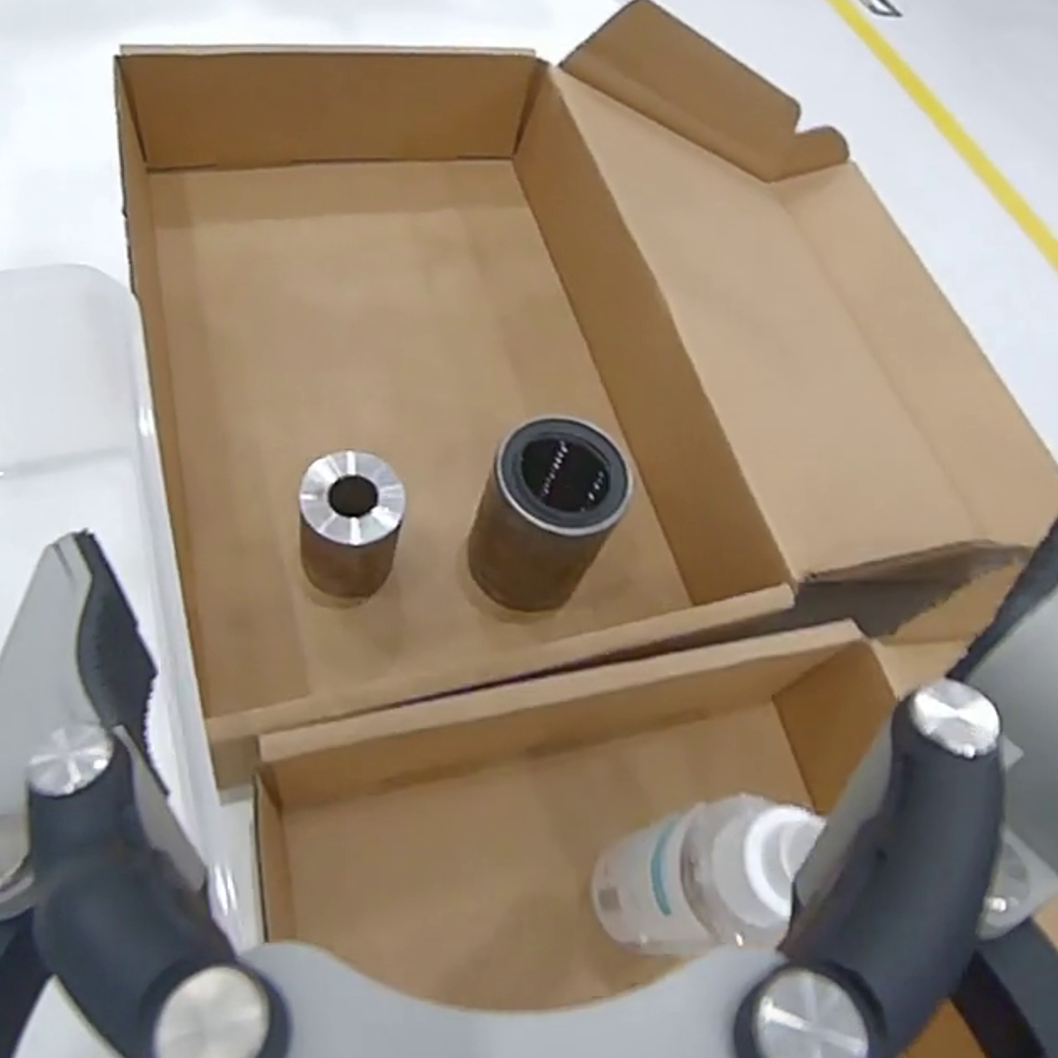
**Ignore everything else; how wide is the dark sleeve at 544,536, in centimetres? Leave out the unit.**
4.9

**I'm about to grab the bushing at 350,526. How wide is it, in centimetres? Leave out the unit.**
3.6

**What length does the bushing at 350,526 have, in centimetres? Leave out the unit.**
5.9

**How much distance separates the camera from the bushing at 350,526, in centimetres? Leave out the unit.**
28.7

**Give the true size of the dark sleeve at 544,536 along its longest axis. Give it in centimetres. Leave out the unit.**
8.3

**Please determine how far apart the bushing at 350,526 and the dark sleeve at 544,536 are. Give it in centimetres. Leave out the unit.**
6.9

